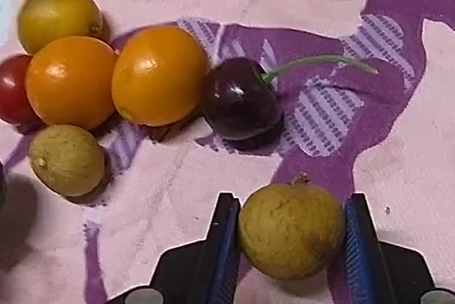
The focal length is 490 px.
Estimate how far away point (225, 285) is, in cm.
9.5
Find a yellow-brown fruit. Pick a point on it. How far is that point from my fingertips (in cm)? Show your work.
Where the fingertips would meet: at (297, 220), depth ≈ 12.9 cm
Yellow-brown fruit: at (291, 233), depth ≈ 11.2 cm
Forward = object depth - fingertip depth = 11.2 - 12.9 = -1.7 cm
Right of the fingertips ≈ -0.2 cm
Down from the fingertips ≈ -0.2 cm
Total distance = √(forward² + right² + down²) = √((-1.7)² + (-0.2)² + (-0.2)²) = 1.7 cm
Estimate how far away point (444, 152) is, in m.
0.155
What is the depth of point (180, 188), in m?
0.164
